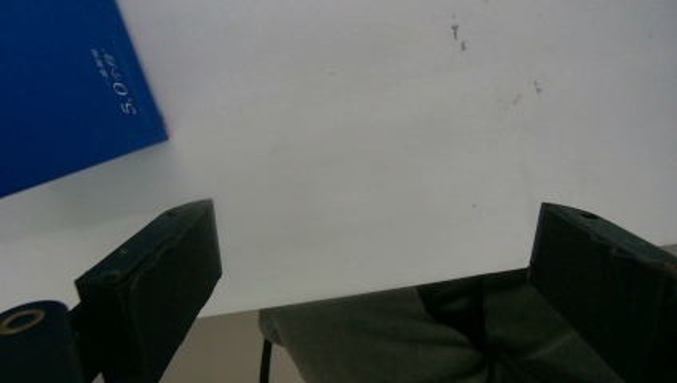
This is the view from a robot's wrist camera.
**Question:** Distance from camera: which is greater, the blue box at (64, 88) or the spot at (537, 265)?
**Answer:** the blue box at (64, 88)

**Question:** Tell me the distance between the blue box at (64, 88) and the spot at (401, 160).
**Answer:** 17.4 centimetres

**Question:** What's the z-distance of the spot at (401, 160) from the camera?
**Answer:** 21.9 centimetres

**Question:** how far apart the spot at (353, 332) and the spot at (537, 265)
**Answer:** 29.0 centimetres

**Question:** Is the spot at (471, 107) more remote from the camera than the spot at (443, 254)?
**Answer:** no

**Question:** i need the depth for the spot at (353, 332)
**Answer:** 35.1 centimetres

